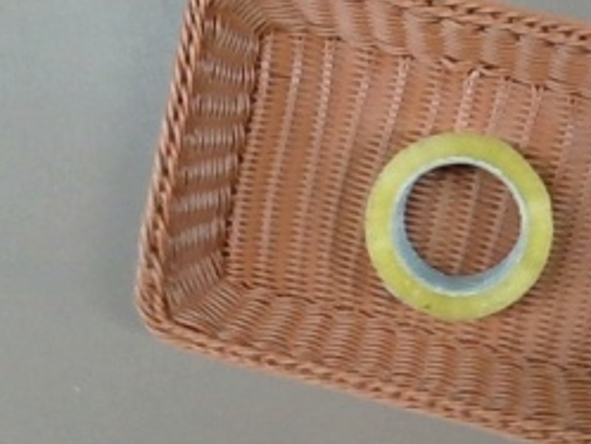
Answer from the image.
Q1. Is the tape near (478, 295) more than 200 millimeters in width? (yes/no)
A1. No

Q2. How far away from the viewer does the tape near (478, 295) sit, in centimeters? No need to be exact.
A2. The camera is 55 centimeters from the tape near (478, 295).

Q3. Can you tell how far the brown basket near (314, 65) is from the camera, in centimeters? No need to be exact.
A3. The camera is 60 centimeters from the brown basket near (314, 65).

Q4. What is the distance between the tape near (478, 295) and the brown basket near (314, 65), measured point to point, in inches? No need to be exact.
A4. That's roughly 7 inches.

